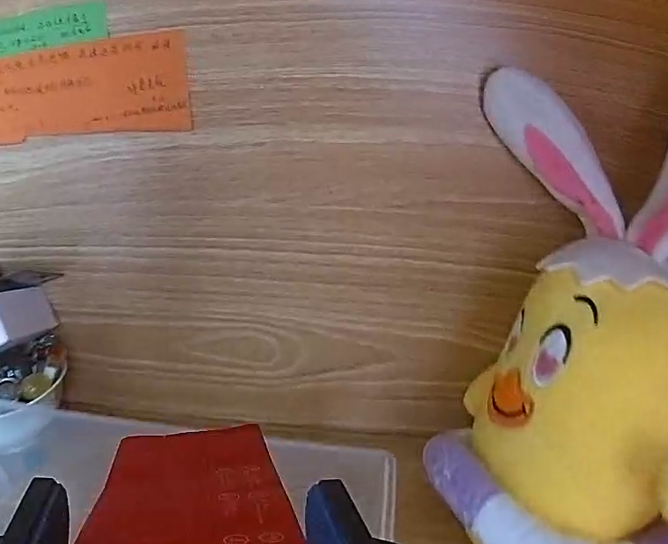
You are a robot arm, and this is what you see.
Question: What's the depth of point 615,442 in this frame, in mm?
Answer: roughly 217mm

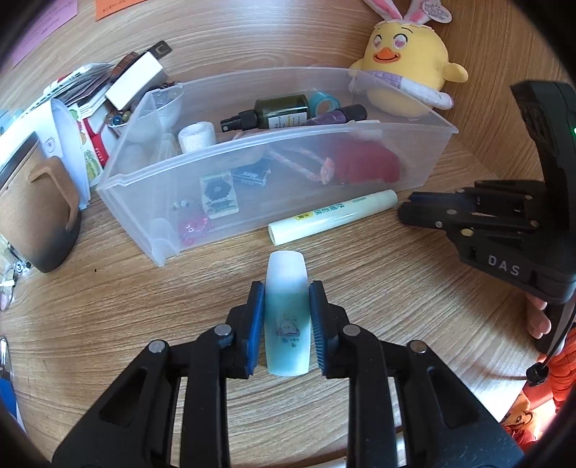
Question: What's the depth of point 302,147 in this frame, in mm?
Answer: roughly 109mm

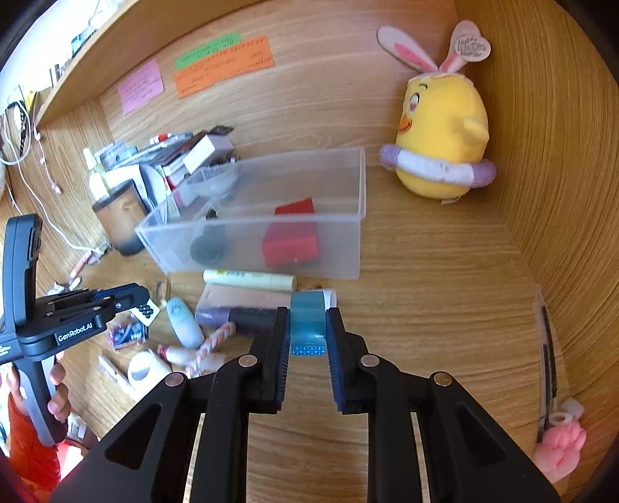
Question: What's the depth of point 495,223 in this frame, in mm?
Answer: roughly 237mm

